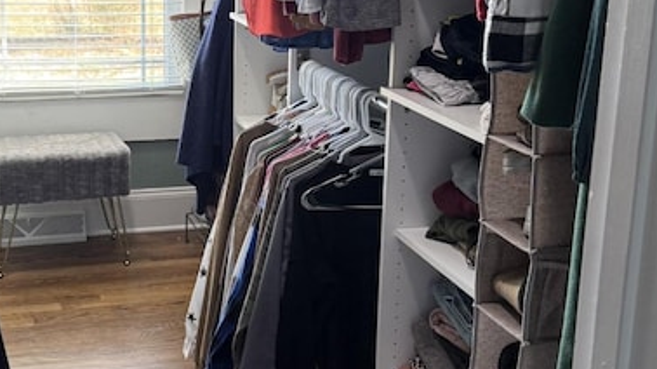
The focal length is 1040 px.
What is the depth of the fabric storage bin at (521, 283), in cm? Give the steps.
Edges: (481, 226), (555, 339)
True size: about 20.9 cm
Size in the image = sqrt((555 - 481)^2 + (339 - 226)^2) = 135 px
Depth = focal length * true size / size in the image = 1040 * 20.9 / 135 = 161.0 cm
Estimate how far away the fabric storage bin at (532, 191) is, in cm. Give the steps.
Edges: (548, 132), (548, 250)
True size: about 18.9 cm
Size in the image = 250 - 132 = 118 px
Depth = focal length * true size / size in the image = 1040 * 18.9 / 118 = 166.6 cm
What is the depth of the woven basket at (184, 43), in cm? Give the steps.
Edges: (183, 13), (188, 81)
True size: about 28.7 cm
Size in the image = sqrt((188 - 183)^2 + (81 - 13)^2) = 68 px
Depth = focal length * true size / size in the image = 1040 * 28.7 / 68 = 438.9 cm
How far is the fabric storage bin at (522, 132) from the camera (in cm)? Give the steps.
Edges: (486, 137), (571, 137)
True size: about 13.2 cm
Size in the image = 571 - 486 = 85 px
Depth = focal length * true size / size in the image = 1040 * 13.2 / 85 = 161.5 cm
